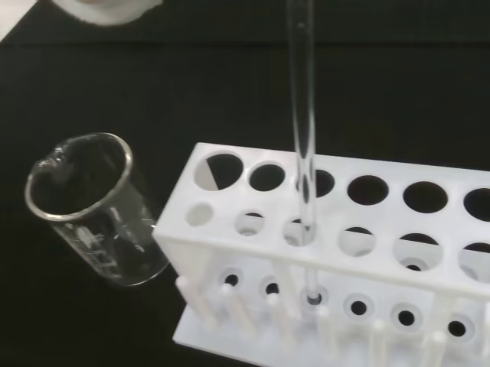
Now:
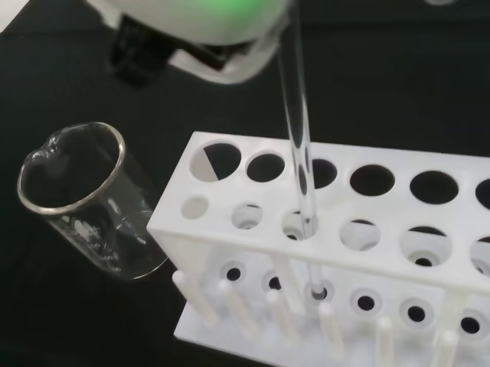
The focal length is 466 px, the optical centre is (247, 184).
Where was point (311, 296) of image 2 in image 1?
[306, 301]
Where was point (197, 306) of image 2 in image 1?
[198, 310]
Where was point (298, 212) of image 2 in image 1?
[298, 220]
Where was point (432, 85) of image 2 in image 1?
[420, 101]
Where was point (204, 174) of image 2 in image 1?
[206, 184]
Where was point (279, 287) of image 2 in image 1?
[277, 292]
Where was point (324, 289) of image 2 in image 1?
[319, 294]
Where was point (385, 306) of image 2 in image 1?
[377, 310]
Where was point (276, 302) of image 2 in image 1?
[276, 305]
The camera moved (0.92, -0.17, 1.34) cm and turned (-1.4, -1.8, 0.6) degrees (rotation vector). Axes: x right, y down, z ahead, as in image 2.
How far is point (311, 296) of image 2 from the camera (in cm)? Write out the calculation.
Match in image 1: (306, 301)
Lens distortion: small
With the camera's turn undone = (306, 301) rotated by (1.4, 1.8, -0.6) degrees = (322, 289)
Disparity in x = 322 − 311 = 11 px
Pixels from centre = 322 − 247 = 75 px
Depth = (focal length × move right − pixels from centre × move ahead) ÷ disparity = (466 × 0.92 − 75 × 1.34) ÷ 11 = (428.72 − 100.5) ÷ 11 = 328.22 ÷ 11 = 29.8 cm
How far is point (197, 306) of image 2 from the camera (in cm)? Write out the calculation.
Match in image 1: (198, 310)
Lens distortion: small
With the camera's turn undone = (198, 310) rotated by (1.4, 1.8, -0.6) degrees = (214, 298)
Disparity in x = 214 − 197 = 17 px
Pixels from centre = 214 − 247 = -33 px
Depth = (focal length × move right − pixels from centre × move ahead) ÷ disparity = (466 × 0.92 − (-33) × 1.34) ÷ 17 = (428.72 − (-44.22)) ÷ 17 = 472.94 ÷ 17 = 27.8 cm
